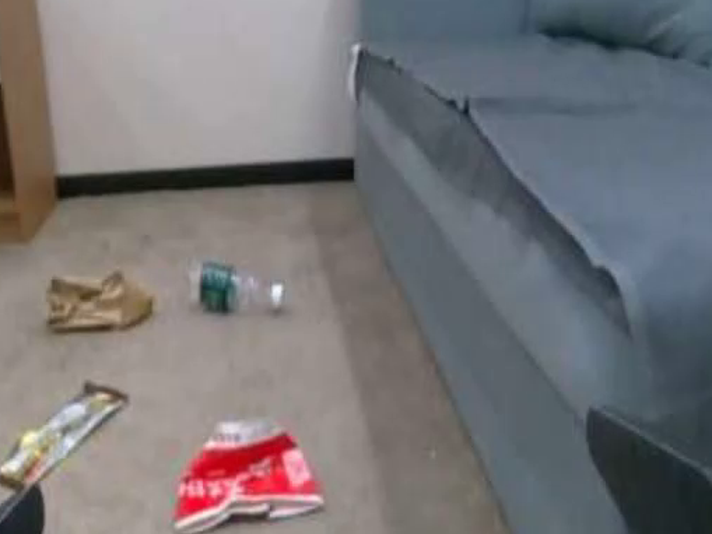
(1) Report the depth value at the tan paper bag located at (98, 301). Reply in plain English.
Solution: Relative to the camera, the tan paper bag located at (98, 301) sits at a depth of 111.7 centimetres.
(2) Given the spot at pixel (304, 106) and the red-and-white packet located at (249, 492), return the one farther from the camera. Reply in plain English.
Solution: Comparing the spot at pixel (304, 106) with the red-and-white packet located at (249, 492), the object at greater depth is the spot at pixel (304, 106).
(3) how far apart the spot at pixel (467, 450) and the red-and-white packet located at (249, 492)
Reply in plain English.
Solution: The Euclidean distance from the spot at pixel (467, 450) to the red-and-white packet located at (249, 492) measures 27.7 centimetres.
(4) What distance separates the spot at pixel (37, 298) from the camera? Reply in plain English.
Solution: Measured from the camera, the spot at pixel (37, 298) is 122.5 centimetres away.
